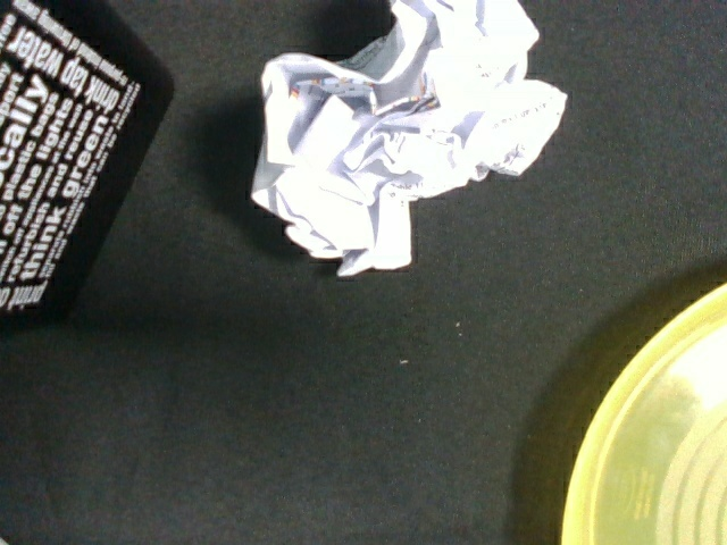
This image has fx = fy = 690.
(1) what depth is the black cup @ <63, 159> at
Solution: about 177 mm
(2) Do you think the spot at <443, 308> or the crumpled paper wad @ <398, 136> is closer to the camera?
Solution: the crumpled paper wad @ <398, 136>
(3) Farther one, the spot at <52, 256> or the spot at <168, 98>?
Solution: the spot at <168, 98>
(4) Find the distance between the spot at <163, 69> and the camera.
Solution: about 218 mm
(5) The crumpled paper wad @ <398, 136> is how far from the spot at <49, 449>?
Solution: about 156 mm
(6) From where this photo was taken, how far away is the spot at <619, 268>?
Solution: about 230 mm
